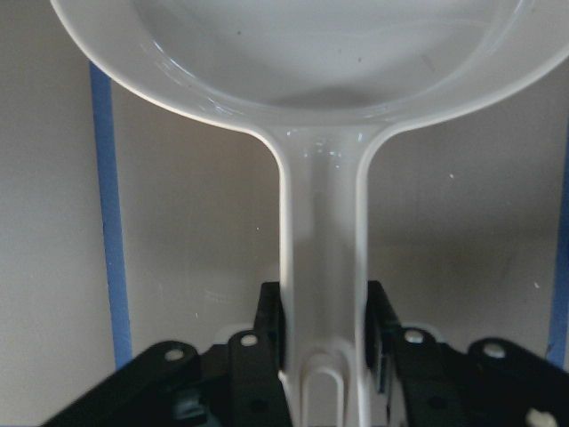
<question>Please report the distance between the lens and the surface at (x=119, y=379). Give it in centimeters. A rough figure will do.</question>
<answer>9</answer>
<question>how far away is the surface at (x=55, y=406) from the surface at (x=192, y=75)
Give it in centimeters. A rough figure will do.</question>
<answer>20</answer>
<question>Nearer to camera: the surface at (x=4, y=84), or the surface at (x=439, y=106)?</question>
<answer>surface at (x=439, y=106)</answer>
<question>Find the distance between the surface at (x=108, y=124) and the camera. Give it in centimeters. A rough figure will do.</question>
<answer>21</answer>
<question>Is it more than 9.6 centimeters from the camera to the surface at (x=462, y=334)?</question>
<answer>yes</answer>
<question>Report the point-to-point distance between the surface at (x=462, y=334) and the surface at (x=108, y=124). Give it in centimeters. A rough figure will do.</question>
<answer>22</answer>
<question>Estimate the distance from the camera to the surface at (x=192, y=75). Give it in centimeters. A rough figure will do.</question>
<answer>20</answer>
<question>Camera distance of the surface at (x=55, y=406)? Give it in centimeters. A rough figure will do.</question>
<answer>23</answer>
